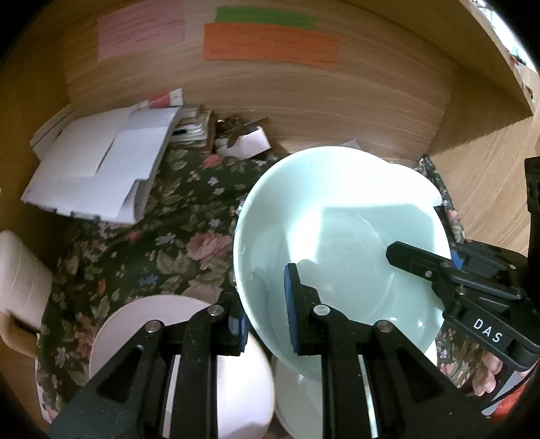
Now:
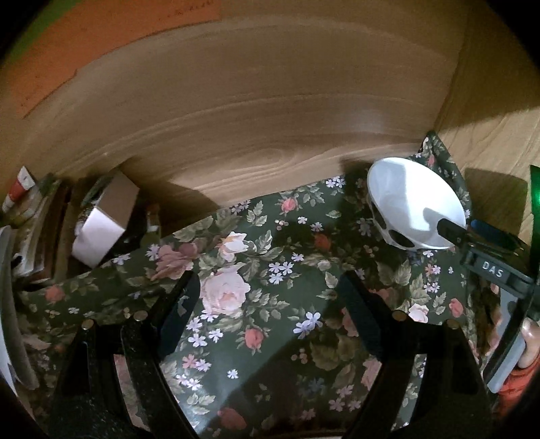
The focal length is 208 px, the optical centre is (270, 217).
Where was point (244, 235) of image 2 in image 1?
hidden
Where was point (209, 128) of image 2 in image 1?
[309, 120]
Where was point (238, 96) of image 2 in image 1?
[327, 109]
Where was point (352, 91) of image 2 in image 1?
[377, 120]
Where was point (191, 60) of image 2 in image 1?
[315, 85]
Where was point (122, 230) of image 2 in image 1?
[265, 147]
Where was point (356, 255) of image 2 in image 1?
hidden
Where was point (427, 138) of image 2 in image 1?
[422, 159]
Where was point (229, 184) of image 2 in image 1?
hidden
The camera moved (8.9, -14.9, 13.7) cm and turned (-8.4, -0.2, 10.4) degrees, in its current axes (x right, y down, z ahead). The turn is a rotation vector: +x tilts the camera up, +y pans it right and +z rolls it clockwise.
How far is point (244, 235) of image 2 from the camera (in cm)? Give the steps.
Match in image 1: hidden, so can't triangulate
Depth by eye ≈ 23.4 cm
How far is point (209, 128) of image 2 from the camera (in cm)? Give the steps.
Match in image 1: (309, 120)
Lens distortion: too large to triangulate
Depth by eye ≈ 17.0 cm
